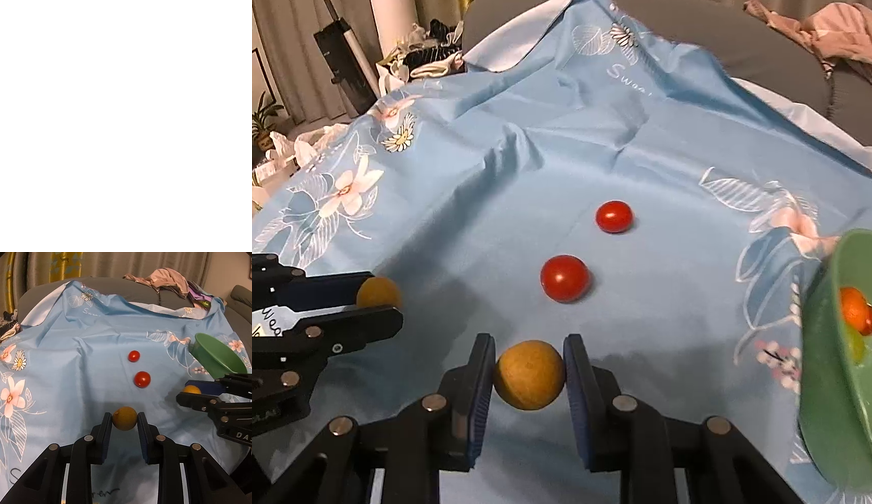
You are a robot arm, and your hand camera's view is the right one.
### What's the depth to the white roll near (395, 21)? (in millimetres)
764 mm

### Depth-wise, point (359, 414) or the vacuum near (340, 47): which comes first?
point (359, 414)

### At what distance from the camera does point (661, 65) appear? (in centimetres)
42.0 cm

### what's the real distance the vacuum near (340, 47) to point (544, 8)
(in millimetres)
1006 mm

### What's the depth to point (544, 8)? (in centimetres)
44.7 cm

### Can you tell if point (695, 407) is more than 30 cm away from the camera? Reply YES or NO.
NO

